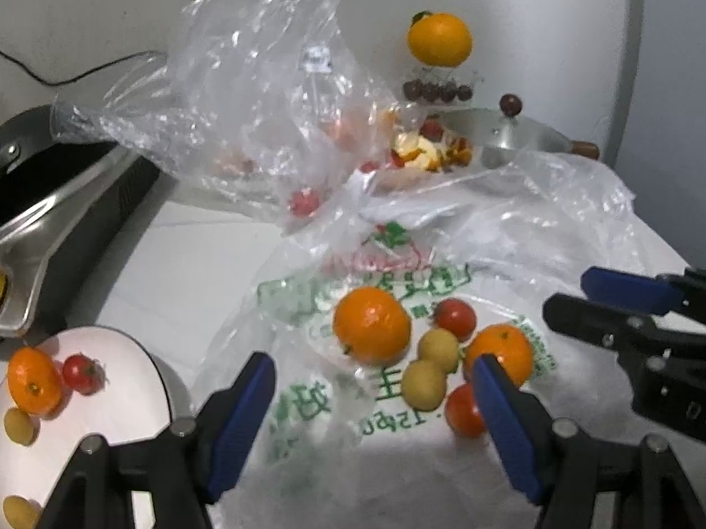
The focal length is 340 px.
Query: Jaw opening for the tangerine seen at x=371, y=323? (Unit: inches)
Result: 1.5 inches wide.
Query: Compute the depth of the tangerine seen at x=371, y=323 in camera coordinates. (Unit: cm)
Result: Roughly 17.8 centimetres from the viewpoint.
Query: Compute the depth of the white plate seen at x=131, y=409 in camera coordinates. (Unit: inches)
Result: Looks like 6.1 inches.
